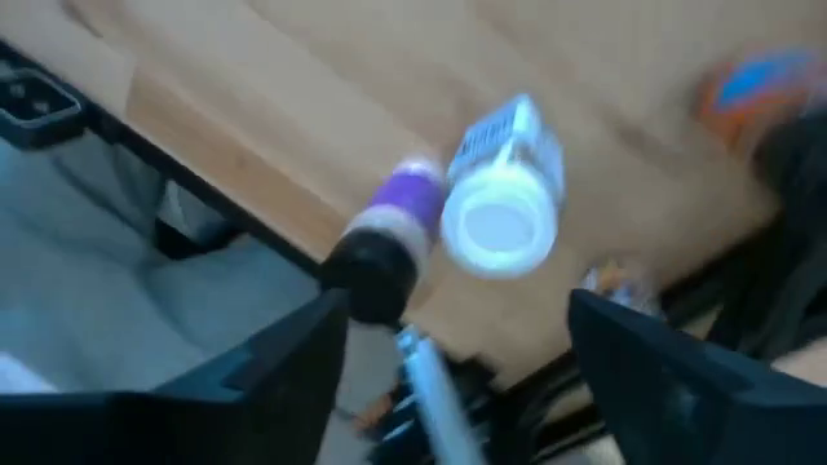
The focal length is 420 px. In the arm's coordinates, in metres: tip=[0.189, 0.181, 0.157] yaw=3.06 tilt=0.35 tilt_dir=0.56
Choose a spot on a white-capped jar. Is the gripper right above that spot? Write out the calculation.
White-capped jar: at (500, 213)
Where the gripper would land: (496, 199)
Gap right in the image ≈ 0.002 m
Gap up in the image ≈ -0.005 m
Image right, in the arm's axes = (cos(yaw), sin(yaw)) = (cos(3.06), sin(3.06)) = (-0.997, 0.082)
Image up, in the arm's axes = (-sin(yaw), cos(yaw)) = (-0.082, -0.997)
Move = gap right · image right + gap up · image up = 0.002 · (-0.997, 0.082) + (-0.005) · (-0.082, -0.997) = (-0.002, 0.005) m
Target = tip + move = (0.189, 0.181) + (-0.002, 0.005) = (0.187, 0.186) m
Distance to move = √((-0.002)² + 0.005²) = 0.005 m
Lined up (within 0.02 m)? 0.005 < 0.02, so yes
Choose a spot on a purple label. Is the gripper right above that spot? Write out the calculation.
Purple label: at (411, 193)
Where the gripper would land: (496, 199)
Gap right in the image ≈ -0.052 m
Gap up in the image ≈ -0.030 m
Image right, in the arm's axes = (cos(yaw), sin(yaw)) = (cos(3.06), sin(3.06)) = (-0.997, 0.082)
Image up, in the arm's axes = (-sin(yaw), cos(yaw)) = (-0.082, -0.997)
Move = gap right · image right + gap up · image up = -0.052 · (-0.997, 0.082) + (-0.030) · (-0.082, -0.997) = (0.054, 0.026) m
Target = tip + move = (0.189, 0.181) + (0.054, 0.026) = (0.243, 0.207) m
Distance to move = √(0.054² + 0.026²) = 0.060 m
Lined up (within 0.02 m)? 0.060 ≥ 0.02, so no
